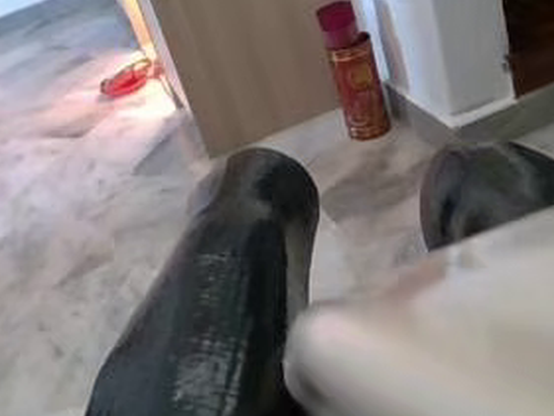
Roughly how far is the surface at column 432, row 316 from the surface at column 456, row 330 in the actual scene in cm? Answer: 0.4 cm
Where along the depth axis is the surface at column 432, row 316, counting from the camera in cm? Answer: 9.4 cm
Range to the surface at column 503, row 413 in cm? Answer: 8.1 cm
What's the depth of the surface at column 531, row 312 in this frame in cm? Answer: 9.1 cm
